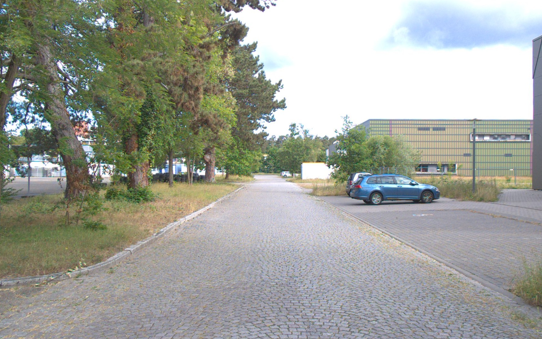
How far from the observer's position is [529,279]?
250 inches

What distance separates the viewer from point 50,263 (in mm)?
7441

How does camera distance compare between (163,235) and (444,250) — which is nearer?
(444,250)

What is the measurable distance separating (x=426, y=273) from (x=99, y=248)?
591cm

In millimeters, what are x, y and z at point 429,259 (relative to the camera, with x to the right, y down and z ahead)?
(2968, 1611, 9128)

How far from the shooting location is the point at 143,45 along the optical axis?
28.0 feet

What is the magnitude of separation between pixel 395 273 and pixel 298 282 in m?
1.83

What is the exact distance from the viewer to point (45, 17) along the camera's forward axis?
572 cm

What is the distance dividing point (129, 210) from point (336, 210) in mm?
9962

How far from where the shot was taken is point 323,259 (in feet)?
28.8

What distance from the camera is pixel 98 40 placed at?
7.97 metres

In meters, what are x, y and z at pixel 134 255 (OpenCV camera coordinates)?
(-2.73, 1.63, 9.71)

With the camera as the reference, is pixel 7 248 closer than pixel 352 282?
No

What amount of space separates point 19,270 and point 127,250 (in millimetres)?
2628

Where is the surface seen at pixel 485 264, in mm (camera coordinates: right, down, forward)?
(3902, 1644, 8858)

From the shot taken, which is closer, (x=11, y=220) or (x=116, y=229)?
(x=116, y=229)

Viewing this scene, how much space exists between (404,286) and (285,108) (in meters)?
42.9

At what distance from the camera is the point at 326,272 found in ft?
25.0

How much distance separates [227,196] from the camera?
31.9 metres

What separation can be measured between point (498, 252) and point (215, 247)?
5845mm

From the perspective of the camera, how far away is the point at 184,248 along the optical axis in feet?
33.6

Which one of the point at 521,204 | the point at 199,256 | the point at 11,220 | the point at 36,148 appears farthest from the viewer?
the point at 36,148

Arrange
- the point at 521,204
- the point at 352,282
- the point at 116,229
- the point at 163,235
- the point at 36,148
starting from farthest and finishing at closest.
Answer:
the point at 36,148 > the point at 521,204 > the point at 163,235 > the point at 116,229 > the point at 352,282
